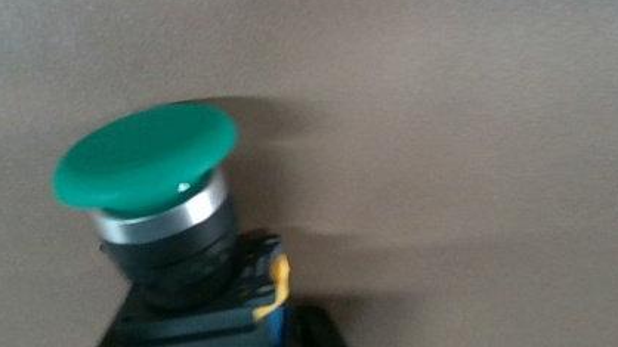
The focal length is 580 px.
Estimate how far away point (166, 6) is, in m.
0.13
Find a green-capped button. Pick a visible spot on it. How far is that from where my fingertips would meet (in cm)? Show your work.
Where the fingertips would meet: at (225, 333), depth ≈ 16.4 cm
Green-capped button: at (136, 166), depth ≈ 11.3 cm
Ahead = object depth - fingertip depth = 11.3 - 16.4 = -5.1 cm
Right of the fingertips ≈ -1.4 cm
Down from the fingertips ≈ -5.3 cm
Distance = √(ahead² + right² + down²) = √((-5.1)² + (-1.4)² + (-5.3)²) = 7.5 cm
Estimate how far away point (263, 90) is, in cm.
13.0
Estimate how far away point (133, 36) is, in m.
0.13
